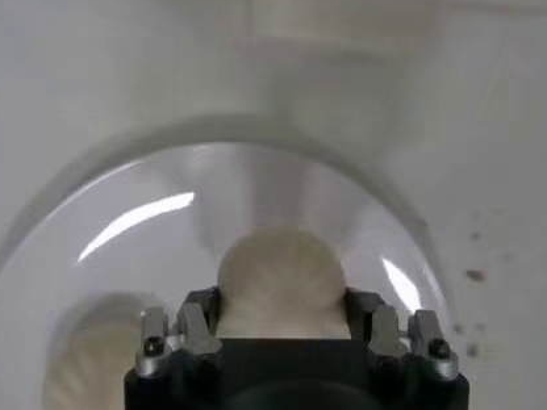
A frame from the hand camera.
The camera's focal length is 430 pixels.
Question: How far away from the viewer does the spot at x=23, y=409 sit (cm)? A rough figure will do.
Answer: around 29 cm

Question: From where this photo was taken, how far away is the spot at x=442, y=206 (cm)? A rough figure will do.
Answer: around 35 cm

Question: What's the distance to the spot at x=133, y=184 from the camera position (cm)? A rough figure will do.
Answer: around 29 cm

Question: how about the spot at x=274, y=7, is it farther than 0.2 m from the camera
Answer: yes

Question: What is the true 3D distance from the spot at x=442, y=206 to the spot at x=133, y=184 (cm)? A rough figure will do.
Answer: around 24 cm

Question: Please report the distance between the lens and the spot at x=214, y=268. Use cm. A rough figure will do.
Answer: around 31 cm

